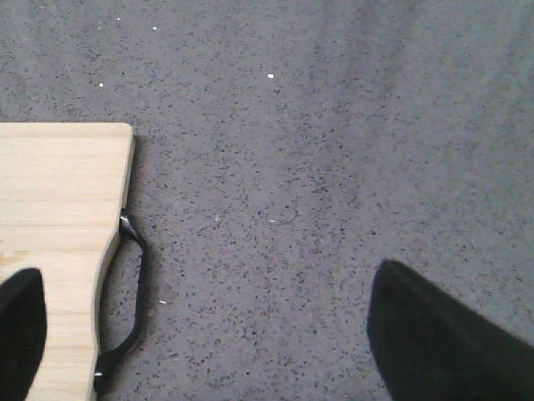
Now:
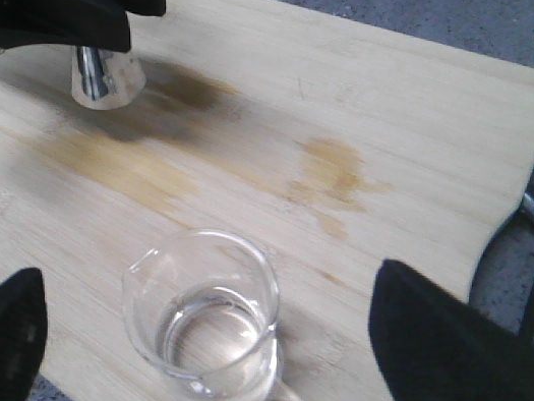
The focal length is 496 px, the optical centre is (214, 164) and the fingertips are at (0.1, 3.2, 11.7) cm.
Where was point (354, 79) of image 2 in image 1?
out of view
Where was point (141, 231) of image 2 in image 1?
out of view
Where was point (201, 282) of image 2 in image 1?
out of view
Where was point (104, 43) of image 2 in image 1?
out of view
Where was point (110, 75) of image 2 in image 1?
out of view
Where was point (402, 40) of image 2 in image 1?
[13, 128]
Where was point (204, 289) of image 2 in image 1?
out of view
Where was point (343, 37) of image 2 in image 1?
out of view
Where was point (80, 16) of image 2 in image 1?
out of view
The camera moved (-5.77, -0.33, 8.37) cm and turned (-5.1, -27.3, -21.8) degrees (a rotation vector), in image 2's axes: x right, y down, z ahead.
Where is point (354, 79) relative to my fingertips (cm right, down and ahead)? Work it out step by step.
In image 1: out of view, so can't triangulate
Depth: about 29.8 cm
Right of the camera = (x - centre x) * depth / focal length = (354 - 214) * 29.8 / 496 = 8.4 cm
Down from the camera = (y - centre y) * depth / focal length = (79 - 164) * 29.8 / 496 = -5.1 cm
From the fingertips = (right, down, depth) - fingertips = (8.4, -5.1, 29.8) - (0.1, 3.2, 11.7) = (8.3, -8.3, 18.1) cm
Is that point where the fingertips would close? no
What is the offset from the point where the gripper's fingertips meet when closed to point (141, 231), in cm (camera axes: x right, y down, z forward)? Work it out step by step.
In image 1: out of view, so can't triangulate
Depth: about 24.6 cm
Right of the camera = (x - centre x) * depth / focal length = (141 - 214) * 24.6 / 496 = -3.6 cm
Down from the camera = (y - centre y) * depth / focal length = (231 - 164) * 24.6 / 496 = 3.3 cm
From the fingertips = (right, down, depth) - fingertips = (-3.6, 3.3, 24.6) - (0.1, 3.2, 11.7) = (-3.7, 0.1, 12.9) cm
Is that point where the fingertips would close? no
